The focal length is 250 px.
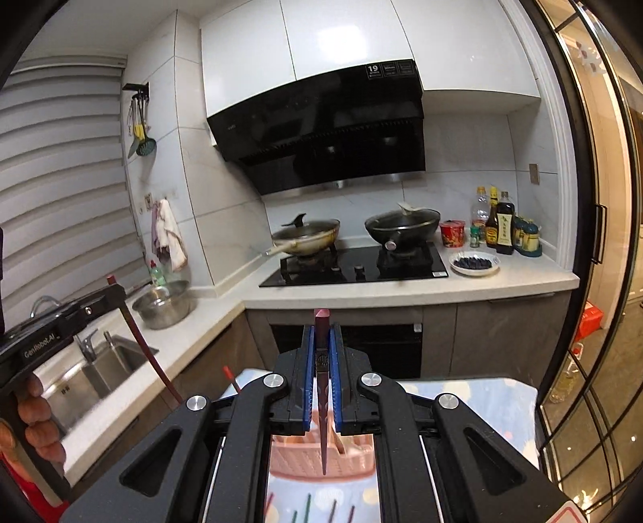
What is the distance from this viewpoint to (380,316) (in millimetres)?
827

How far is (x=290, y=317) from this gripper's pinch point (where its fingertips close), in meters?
0.82

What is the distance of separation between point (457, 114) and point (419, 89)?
45.6 centimetres

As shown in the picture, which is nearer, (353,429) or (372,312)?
(353,429)

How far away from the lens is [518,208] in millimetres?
1003

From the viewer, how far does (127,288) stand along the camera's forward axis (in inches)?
38.06

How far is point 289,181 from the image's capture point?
124.5cm

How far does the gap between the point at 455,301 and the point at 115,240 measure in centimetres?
147.6

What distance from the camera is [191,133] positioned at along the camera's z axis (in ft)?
2.76

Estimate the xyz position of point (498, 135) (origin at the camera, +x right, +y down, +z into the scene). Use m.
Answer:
(0.909, -0.698, 0.907)

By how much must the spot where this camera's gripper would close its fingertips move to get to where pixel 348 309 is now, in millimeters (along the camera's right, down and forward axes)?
(87, 96, 717)

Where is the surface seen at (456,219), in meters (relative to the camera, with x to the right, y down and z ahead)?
(0.698, -0.268, 1.149)

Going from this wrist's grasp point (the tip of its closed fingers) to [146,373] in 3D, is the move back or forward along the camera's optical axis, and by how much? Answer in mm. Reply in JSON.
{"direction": "forward", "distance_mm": 416}

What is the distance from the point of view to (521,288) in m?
0.63

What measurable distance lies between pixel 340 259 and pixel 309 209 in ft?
1.22

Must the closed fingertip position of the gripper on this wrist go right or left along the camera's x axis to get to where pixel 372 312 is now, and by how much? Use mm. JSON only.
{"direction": "right", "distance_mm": 168}

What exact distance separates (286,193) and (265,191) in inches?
4.76

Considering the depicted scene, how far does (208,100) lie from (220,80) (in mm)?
113

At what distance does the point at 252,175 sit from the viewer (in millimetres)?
1228

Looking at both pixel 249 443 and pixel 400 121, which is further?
pixel 400 121

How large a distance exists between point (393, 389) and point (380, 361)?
3.013 feet

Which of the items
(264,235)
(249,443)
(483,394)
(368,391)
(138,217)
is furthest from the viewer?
(264,235)

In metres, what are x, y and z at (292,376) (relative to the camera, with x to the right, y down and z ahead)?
(-0.010, 0.037, 0.081)

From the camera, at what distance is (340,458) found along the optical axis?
0.895ft

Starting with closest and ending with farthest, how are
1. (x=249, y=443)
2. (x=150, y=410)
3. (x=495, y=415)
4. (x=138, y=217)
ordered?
(x=249, y=443), (x=495, y=415), (x=150, y=410), (x=138, y=217)

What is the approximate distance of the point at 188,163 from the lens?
33.39 inches

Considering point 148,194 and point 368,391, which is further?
point 148,194
